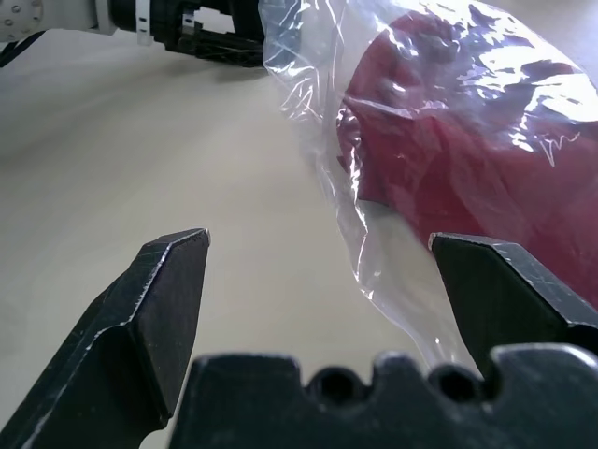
Of the surface at x=192, y=326 and the surface at x=140, y=342, the one farther from the camera is the surface at x=192, y=326.
Of the surface at x=413, y=237 and the surface at x=160, y=297, the one with the larger depth is the surface at x=413, y=237.
The surface at x=160, y=297 and the surface at x=140, y=342 sit about 0.01 m from each other.
